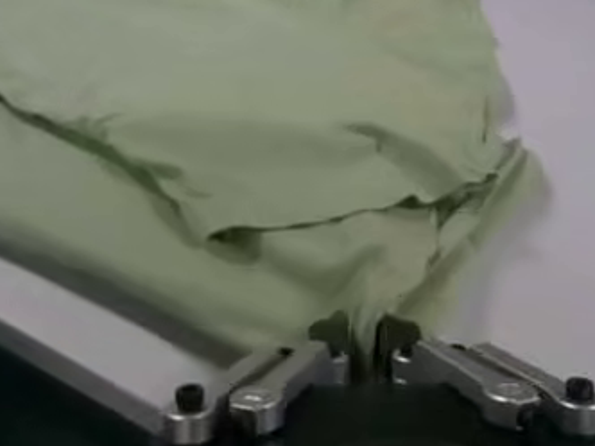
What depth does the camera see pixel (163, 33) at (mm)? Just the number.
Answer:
419
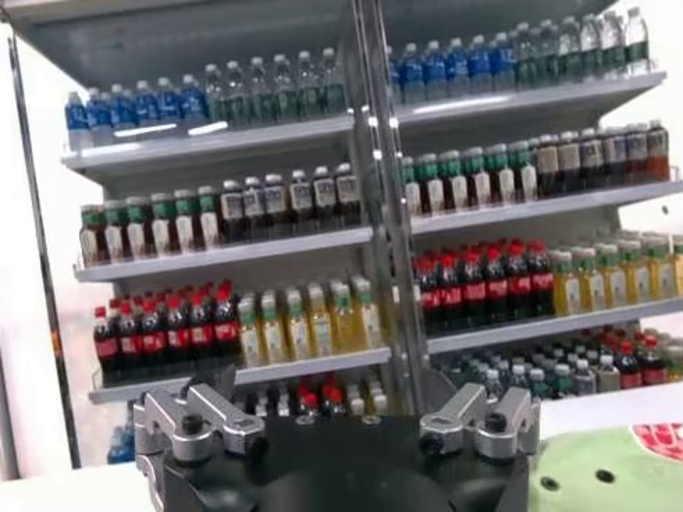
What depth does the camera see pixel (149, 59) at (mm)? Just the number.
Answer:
1498
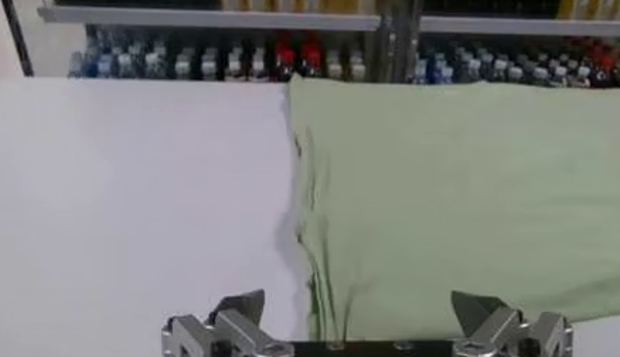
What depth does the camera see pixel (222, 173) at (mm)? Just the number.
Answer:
452
